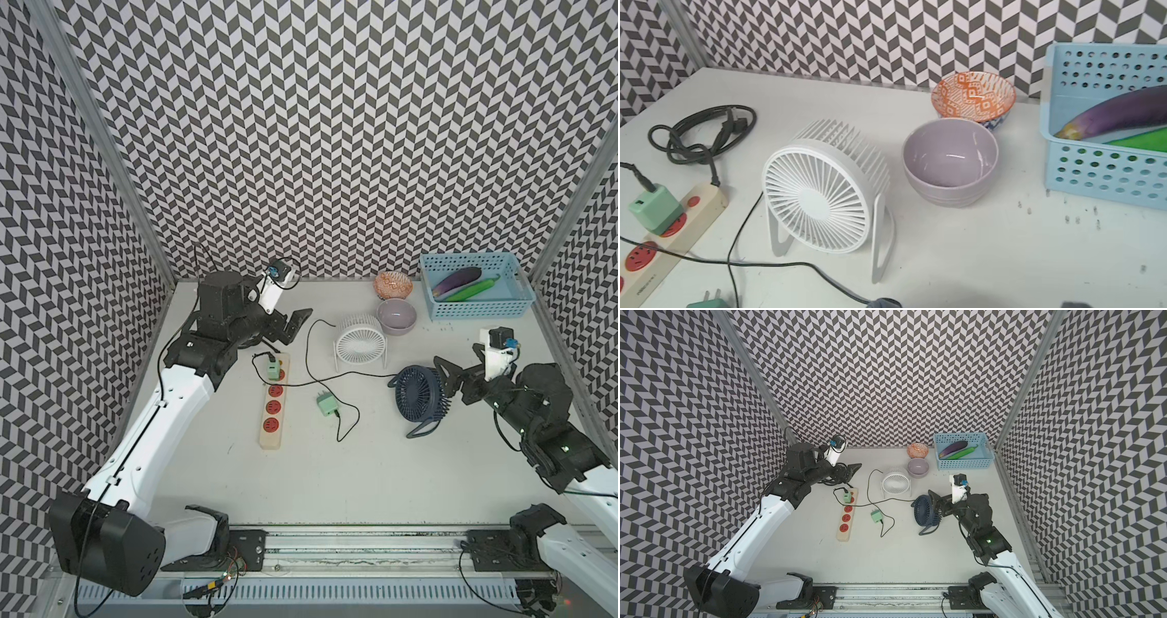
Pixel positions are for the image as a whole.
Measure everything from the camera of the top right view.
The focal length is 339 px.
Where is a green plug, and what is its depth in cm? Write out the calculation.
Pixel: (652, 210)
Edge pixels: (641, 193), (671, 224)
Apparent size = √((671 - 641)² + (224 - 193)²) = 43 px
Physical size ≈ 5.1 cm
Depth = focal length × physical size / apparent size = 339 × 5.1 / 43 = 40.2 cm
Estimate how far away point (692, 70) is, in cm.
85.6
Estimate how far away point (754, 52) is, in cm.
76.2
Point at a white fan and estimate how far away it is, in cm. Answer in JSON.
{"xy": [823, 193], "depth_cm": 33.3}
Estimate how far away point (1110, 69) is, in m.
0.47
